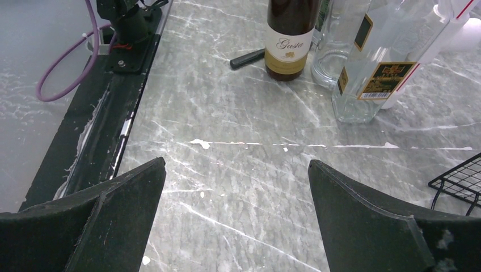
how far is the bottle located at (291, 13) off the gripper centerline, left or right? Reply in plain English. The side offset from the fingertips to the bottle located at (291, 13) works out to 6.9 cm right.
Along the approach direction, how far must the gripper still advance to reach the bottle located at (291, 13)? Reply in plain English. In the gripper's forward direction, the gap from the tips to the bottle located at (291, 13) measures 26.7 cm.
